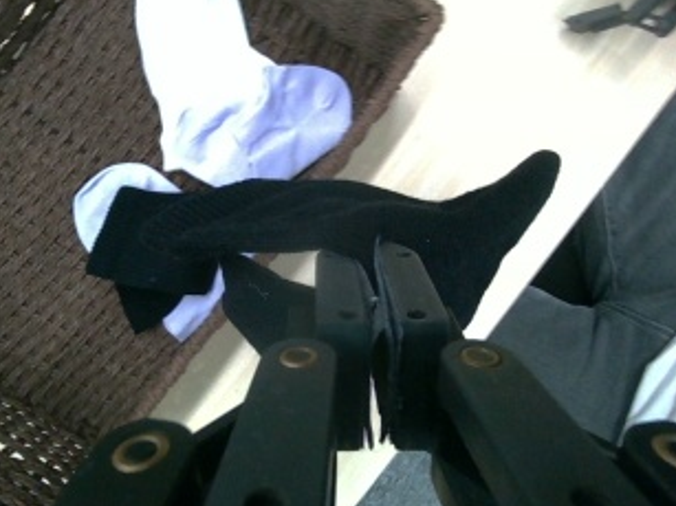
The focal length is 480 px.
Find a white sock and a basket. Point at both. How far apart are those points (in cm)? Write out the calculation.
White sock: at (256, 115), depth ≈ 34.4 cm
Basket: at (3, 366), depth ≈ 36.8 cm
Gap across the image ≈ 27.4 cm
Depth gap = 36.8 - 34.4 = 2.4 cm
Straight-line distance = sqrt(gap across the image^2 + depth gap^2) = sqrt(27.4^2 + 2.4^2) = 27.5 cm
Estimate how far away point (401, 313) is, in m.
0.08
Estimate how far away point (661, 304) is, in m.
0.50
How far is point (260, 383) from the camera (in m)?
0.07
